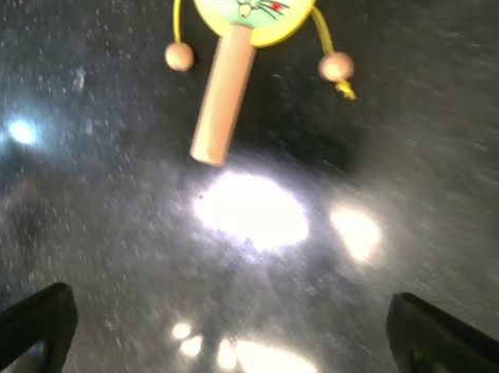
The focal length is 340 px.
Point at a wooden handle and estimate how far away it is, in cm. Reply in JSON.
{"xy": [233, 57], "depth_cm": 13.4}
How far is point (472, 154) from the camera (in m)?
0.149
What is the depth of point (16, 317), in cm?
7.6
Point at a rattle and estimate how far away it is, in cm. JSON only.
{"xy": [252, 22], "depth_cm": 13.0}
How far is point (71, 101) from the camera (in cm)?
16.5
